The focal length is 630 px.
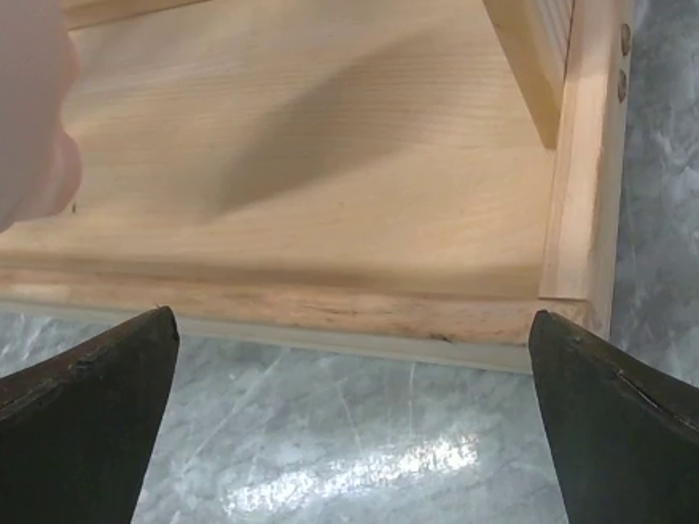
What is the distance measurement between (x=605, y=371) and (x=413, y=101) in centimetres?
23.1

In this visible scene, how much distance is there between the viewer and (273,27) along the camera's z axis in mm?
376

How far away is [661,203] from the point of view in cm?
24.1

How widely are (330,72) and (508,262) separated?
15.5 centimetres

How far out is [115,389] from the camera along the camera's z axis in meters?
0.12

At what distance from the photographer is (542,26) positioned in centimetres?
19.6

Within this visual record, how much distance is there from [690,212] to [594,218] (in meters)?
0.06

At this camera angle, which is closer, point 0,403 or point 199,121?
point 0,403

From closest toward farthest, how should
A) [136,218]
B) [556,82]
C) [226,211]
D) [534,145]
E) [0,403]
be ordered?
[0,403]
[556,82]
[534,145]
[226,211]
[136,218]

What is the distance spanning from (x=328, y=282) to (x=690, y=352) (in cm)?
15.3

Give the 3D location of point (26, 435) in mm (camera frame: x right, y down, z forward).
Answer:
(-46, 25, 90)

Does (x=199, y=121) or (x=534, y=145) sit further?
(x=199, y=121)

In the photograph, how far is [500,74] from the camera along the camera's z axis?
0.29m

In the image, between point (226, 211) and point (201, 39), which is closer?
point (226, 211)

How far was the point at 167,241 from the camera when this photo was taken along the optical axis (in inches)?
13.97

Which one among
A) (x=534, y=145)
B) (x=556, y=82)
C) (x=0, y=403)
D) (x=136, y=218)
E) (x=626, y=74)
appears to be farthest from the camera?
(x=136, y=218)

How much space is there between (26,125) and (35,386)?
16.6 cm

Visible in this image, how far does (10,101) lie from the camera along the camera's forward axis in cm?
21.8

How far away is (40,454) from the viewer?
0.09 m

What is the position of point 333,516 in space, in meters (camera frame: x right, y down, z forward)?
(-0.006, 0.106, 0.261)

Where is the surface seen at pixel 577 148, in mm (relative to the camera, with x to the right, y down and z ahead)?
(77, -38, 208)

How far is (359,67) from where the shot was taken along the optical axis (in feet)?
1.09

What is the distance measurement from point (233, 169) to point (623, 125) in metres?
0.20
